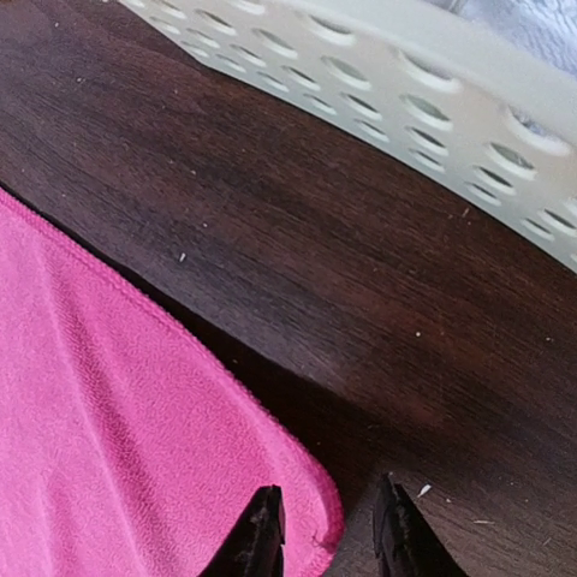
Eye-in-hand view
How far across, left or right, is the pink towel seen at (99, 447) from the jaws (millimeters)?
left by 90 millimeters

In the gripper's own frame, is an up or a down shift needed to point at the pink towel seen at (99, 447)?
down

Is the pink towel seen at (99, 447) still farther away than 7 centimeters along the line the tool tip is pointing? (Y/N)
N

